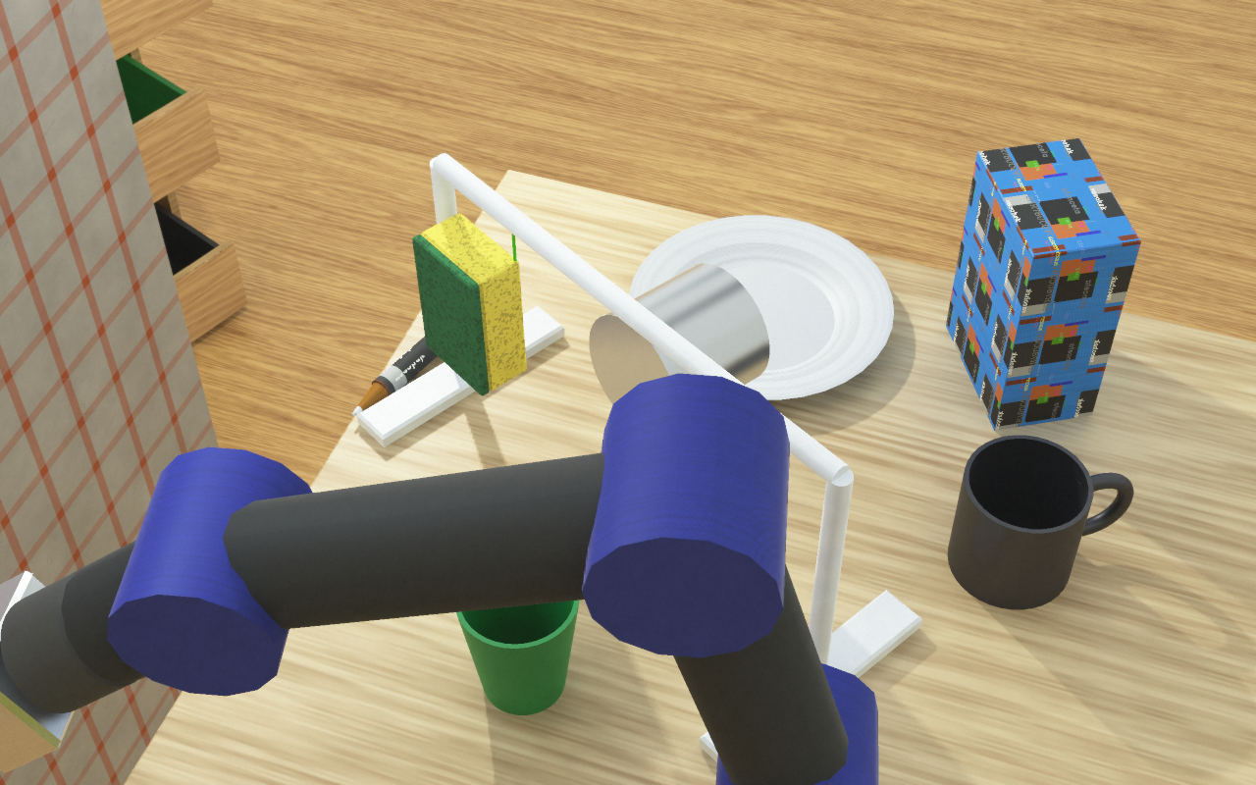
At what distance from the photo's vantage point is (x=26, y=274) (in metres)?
1.419

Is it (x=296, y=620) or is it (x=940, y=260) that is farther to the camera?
(x=940, y=260)

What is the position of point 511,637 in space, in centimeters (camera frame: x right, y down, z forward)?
(-7.1, 14.9, 105.9)

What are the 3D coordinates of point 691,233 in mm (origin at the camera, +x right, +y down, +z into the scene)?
(47, -119, 1303)

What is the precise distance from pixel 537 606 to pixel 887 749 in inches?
8.76

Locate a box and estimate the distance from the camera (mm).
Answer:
(1039, 282), 1089 mm

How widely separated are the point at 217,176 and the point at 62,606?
6.326 feet

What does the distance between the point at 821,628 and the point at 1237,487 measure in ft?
1.122

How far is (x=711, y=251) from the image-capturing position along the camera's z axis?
1.298 m

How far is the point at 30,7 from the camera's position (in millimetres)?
1337

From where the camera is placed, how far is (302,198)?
2626 mm

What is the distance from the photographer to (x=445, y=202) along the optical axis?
1096 mm

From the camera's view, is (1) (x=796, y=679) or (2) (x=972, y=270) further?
(2) (x=972, y=270)

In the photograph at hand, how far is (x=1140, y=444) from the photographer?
1.181m

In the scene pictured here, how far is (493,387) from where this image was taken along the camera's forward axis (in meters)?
1.123

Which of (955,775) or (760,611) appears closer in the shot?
(760,611)

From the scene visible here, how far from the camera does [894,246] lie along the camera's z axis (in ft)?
8.357

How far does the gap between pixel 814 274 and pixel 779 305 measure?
4.1 centimetres

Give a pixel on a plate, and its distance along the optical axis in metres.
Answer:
[794,294], 1.276 metres
